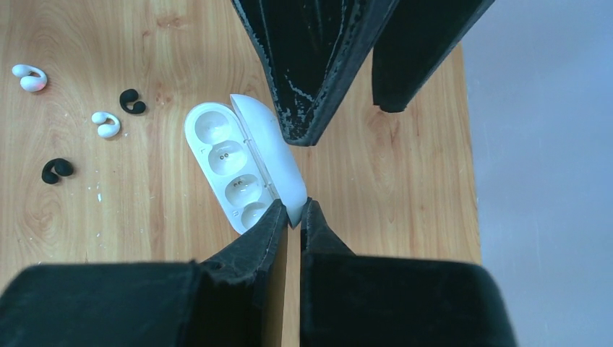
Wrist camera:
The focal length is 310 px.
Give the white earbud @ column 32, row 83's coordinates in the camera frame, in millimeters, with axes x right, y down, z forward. (-264, -86, 300)
